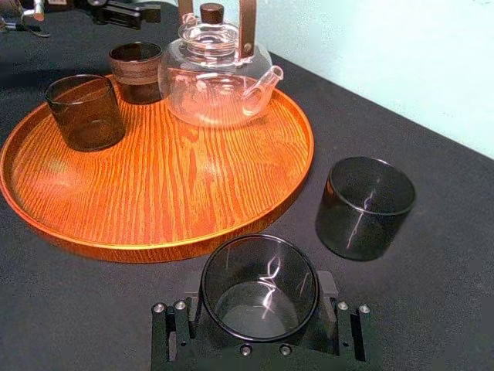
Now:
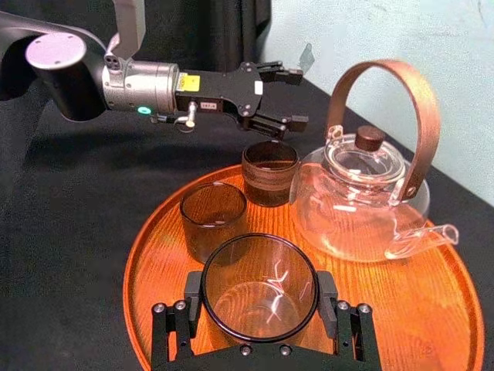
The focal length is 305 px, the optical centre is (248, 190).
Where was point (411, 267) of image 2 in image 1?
[267, 125]
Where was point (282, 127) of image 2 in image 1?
[136, 14]
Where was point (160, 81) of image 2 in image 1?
out of view
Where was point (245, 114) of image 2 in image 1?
[96, 3]
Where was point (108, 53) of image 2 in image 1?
out of view
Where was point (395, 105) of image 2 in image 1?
hidden
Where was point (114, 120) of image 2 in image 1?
out of view
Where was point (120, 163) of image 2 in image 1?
out of view
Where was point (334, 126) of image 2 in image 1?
[186, 14]
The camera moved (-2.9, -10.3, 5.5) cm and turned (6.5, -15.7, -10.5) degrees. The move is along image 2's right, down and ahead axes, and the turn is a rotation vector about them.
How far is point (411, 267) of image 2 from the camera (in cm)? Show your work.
In image 1: (267, 125)
Lens distortion: small
With the camera's turn undone = (267, 125) rotated by (-6.5, 15.7, 10.5) degrees = (362, 170)
Shift in y = 170 - 267 = -97 px
Pixels from centre = 170 - 190 = -20 px
Depth = (focal length × move down - pixels from centre × move ahead) / shift = (305 × (-10.3) - (-20) × 5.5) / (-97) = (-3141.5 - (-110)) / (-97) = -3031.5 / (-97) = 31.3 cm
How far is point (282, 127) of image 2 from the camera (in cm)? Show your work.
In image 1: (136, 14)
Lens distortion: small
With the camera's turn undone = (136, 14) rotated by (-6.5, 15.7, 10.5) degrees = (254, 56)
Shift in y = 56 - 127 = -71 px
Pixels from centre = 56 - 190 = -134 px
Depth = (focal length × move down - pixels from centre × move ahead) / shift = (305 × (-10.3) - (-134) × 5.5) / (-71) = (-3141.5 - (-737)) / (-71) = -2404.5 / (-71) = 33.9 cm
